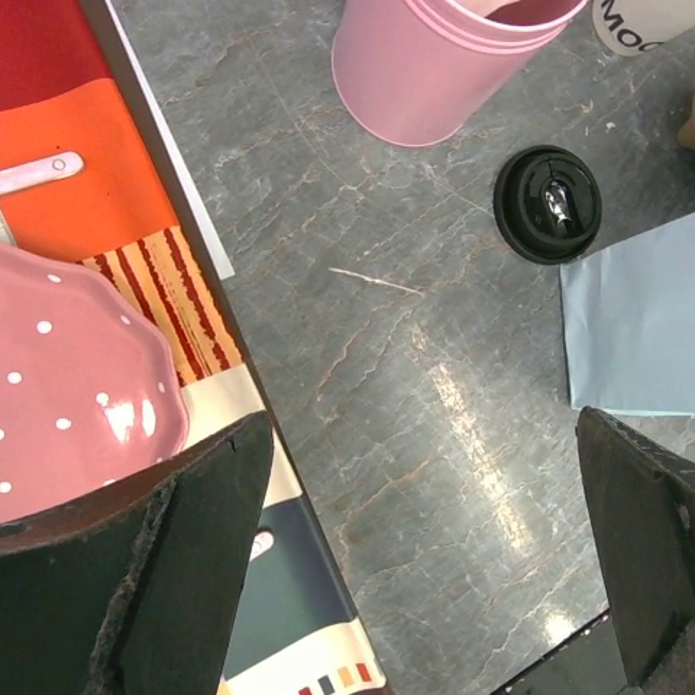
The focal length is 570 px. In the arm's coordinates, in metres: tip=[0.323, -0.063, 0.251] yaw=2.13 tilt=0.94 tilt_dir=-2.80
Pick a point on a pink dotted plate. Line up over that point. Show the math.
Pink dotted plate: pixel (71, 406)
Spot straight below the gripper: (324, 388)
Offset right in the image: about -0.147 m
Offset up in the image: about -0.008 m
Image right, in the arm's axes = (cos(yaw), sin(yaw)) = (cos(2.13), sin(2.13)) = (-0.531, 0.848)
Image up, in the arm's axes = (-sin(yaw), cos(yaw)) = (-0.848, -0.531)
Move = offset right * image right + offset up * image up = -0.147 * (-0.531, 0.848) + (-0.008) * (-0.848, -0.531) = (0.085, -0.120) m
Goal = tip + move = (0.323, -0.063) + (0.085, -0.120) = (0.408, -0.183) m
Length of the move = sqrt(0.085^2 + (-0.120)^2) = 0.147 m
Already lined up (within 0.02 m)? 0.147 >= 0.02, so no
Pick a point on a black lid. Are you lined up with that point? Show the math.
Black lid: pixel (548, 196)
Spot straight below the gripper: (324, 388)
Offset right in the image: about 0.157 m
Offset up in the image: about 0.139 m
Image right, in the arm's axes = (cos(yaw), sin(yaw)) = (cos(2.13), sin(2.13)) = (-0.531, 0.848)
Image up, in the arm's axes = (-sin(yaw), cos(yaw)) = (-0.848, -0.531)
Move = offset right * image right + offset up * image up = 0.157 * (-0.531, 0.848) + 0.139 * (-0.848, -0.531) = (-0.201, 0.059) m
Goal = tip + move = (0.323, -0.063) + (-0.201, 0.059) = (0.122, -0.004) m
Length of the move = sqrt((-0.201)^2 + 0.059^2) = 0.209 m
Lined up (within 0.02 m)? 0.209 >= 0.02, so no
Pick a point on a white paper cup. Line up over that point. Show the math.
White paper cup: pixel (632, 28)
Spot straight below the gripper: (324, 388)
Offset right in the image: about 0.221 m
Offset up in the image: about 0.267 m
Image right, in the arm's axes = (cos(yaw), sin(yaw)) = (cos(2.13), sin(2.13)) = (-0.531, 0.848)
Image up, in the arm's axes = (-sin(yaw), cos(yaw)) = (-0.848, -0.531)
Move = offset right * image right + offset up * image up = 0.221 * (-0.531, 0.848) + 0.267 * (-0.848, -0.531) = (-0.344, 0.046) m
Goal = tip + move = (0.323, -0.063) + (-0.344, 0.046) = (-0.021, -0.017) m
Length of the move = sqrt((-0.344)^2 + 0.046^2) = 0.347 m
Already lined up (within 0.02 m)? 0.347 >= 0.02, so no
